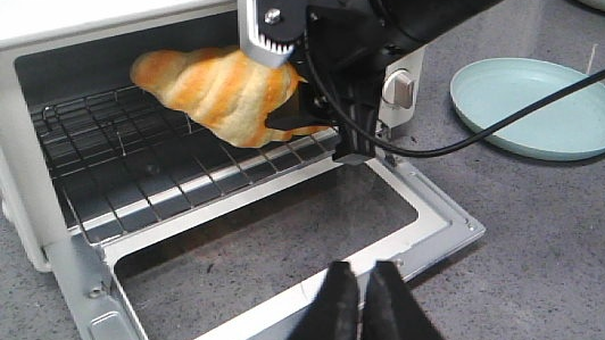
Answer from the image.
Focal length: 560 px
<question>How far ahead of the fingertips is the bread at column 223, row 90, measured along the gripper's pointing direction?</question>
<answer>about 275 millimetres</answer>
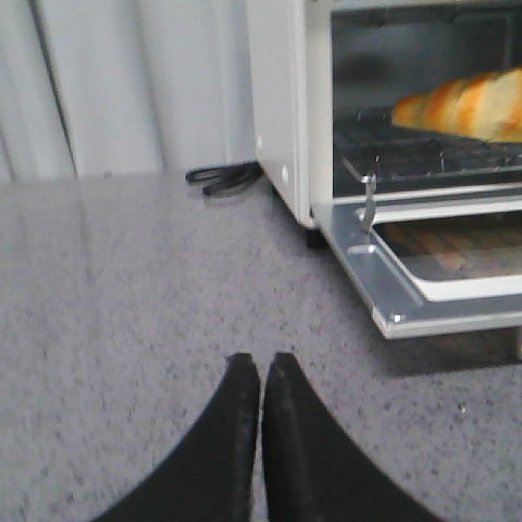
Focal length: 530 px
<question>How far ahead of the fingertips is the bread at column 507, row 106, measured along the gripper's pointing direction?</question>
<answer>about 279 millimetres</answer>
